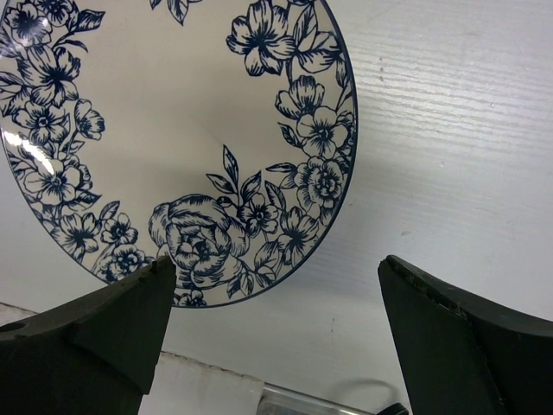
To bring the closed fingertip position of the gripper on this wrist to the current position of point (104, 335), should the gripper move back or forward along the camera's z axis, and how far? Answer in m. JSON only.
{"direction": "back", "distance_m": 0.060}

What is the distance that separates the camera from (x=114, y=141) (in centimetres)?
20.7

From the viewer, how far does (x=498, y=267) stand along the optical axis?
0.208m

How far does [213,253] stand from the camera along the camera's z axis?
207 millimetres

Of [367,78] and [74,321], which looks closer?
[74,321]

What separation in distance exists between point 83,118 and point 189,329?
0.546 ft

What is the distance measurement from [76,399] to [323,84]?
0.494ft

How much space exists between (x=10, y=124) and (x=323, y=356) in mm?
255

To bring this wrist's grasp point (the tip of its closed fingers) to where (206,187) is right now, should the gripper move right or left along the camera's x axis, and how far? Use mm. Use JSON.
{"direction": "left", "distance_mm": 41}

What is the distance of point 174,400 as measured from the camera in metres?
0.280

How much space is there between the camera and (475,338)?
76 millimetres

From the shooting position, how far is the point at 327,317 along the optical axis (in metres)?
0.237

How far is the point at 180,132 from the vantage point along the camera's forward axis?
0.199 meters

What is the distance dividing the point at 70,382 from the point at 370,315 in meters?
0.194

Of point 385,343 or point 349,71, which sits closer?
point 349,71

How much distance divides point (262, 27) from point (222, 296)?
147 mm

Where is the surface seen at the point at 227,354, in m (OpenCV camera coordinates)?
(-0.041, 0.112, 0.261)

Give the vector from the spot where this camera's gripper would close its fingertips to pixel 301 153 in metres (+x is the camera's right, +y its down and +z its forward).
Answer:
(0.013, -0.053, 0.030)

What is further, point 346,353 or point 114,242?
point 346,353

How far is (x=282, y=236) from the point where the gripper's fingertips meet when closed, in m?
0.042

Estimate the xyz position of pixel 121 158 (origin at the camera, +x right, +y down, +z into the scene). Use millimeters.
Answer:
(-98, -32, 209)

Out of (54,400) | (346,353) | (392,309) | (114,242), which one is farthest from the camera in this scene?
(346,353)

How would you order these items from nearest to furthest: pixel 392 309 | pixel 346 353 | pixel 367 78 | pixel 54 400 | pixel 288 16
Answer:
pixel 54 400 < pixel 392 309 < pixel 288 16 < pixel 367 78 < pixel 346 353

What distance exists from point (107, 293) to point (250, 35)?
138 millimetres

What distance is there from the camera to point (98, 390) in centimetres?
8.6

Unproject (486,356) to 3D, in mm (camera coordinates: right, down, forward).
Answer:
(44, 31, 72)

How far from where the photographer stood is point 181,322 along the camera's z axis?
10.27 inches
